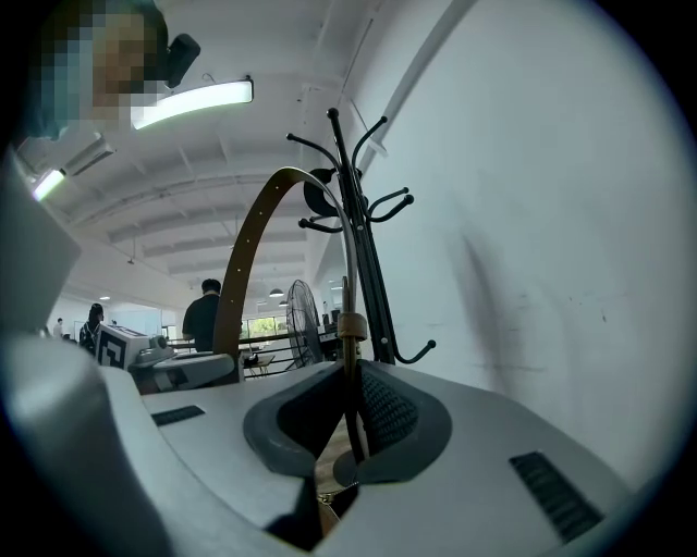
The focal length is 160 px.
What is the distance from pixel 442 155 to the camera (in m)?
0.490

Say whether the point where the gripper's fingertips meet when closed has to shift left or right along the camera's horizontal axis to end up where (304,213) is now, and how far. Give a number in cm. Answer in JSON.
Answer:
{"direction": "left", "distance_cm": 103.8}

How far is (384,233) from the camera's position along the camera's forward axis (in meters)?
0.960

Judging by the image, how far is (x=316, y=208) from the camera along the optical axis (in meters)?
0.383

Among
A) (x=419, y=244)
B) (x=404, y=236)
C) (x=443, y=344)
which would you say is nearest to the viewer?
(x=443, y=344)

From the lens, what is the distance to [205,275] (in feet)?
14.273

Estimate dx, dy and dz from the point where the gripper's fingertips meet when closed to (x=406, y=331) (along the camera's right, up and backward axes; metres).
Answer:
(0.304, -0.223, -0.717)

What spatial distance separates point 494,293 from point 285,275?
5.239m

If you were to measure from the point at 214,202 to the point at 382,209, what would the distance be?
3.508 metres

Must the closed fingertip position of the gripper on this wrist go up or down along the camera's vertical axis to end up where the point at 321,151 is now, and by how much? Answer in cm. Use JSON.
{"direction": "up", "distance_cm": 43.6}

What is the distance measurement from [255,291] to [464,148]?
5.404m

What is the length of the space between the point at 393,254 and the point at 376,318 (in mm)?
631

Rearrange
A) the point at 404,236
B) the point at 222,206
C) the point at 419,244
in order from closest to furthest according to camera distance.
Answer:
the point at 419,244, the point at 404,236, the point at 222,206

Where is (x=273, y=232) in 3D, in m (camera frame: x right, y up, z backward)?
(-2.025, 1.247, -4.032)

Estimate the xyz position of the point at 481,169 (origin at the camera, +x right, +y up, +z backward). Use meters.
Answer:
(0.404, 0.340, -0.369)

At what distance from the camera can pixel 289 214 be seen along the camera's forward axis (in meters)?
3.362

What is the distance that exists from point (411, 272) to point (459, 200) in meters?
0.385

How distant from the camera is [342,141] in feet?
0.868

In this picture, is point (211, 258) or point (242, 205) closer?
point (242, 205)

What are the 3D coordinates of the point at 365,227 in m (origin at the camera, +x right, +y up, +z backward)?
(0.034, 0.117, -0.363)

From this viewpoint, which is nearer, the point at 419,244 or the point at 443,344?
the point at 443,344

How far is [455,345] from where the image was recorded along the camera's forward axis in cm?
53.1

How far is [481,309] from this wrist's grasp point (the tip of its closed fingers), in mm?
535

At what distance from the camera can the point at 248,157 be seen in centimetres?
189.3

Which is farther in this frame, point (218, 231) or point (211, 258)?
point (211, 258)

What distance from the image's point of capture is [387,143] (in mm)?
804

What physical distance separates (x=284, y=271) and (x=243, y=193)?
9.085ft
